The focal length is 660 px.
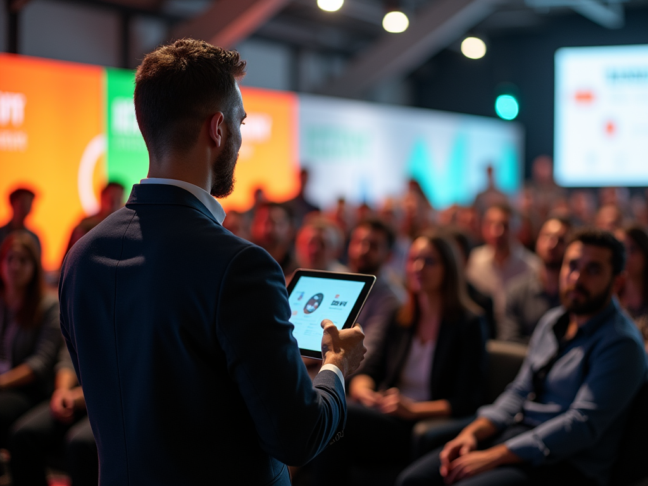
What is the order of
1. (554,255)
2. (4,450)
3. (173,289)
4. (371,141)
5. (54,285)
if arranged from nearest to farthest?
(173,289), (4,450), (554,255), (54,285), (371,141)

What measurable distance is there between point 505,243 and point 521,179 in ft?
33.6

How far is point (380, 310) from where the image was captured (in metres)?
3.42

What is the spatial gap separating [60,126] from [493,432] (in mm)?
5444

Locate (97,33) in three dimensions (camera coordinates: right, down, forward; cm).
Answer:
(-288, -267, 845)

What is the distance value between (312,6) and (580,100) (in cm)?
537

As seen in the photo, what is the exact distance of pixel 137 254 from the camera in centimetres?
117

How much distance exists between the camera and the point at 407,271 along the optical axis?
3.31m

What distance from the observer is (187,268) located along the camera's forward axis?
1112mm

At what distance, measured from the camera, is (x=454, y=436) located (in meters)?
2.69

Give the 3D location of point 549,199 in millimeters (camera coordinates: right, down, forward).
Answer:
(3200, -624, 9422)

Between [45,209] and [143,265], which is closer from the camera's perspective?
[143,265]

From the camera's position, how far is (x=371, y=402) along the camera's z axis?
2912 millimetres

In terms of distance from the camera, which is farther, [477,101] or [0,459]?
[477,101]

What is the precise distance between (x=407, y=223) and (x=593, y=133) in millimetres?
7747

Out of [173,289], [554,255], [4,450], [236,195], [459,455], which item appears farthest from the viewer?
[236,195]

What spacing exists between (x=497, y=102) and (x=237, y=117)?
1363 centimetres

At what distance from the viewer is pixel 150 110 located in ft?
3.94

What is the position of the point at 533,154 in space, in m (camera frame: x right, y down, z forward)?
(4.55, -1.91, 14.40)

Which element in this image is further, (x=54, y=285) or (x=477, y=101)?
(x=477, y=101)

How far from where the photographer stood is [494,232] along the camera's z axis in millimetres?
4879

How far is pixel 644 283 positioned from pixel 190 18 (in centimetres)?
746

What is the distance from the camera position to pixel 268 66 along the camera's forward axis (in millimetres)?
11180
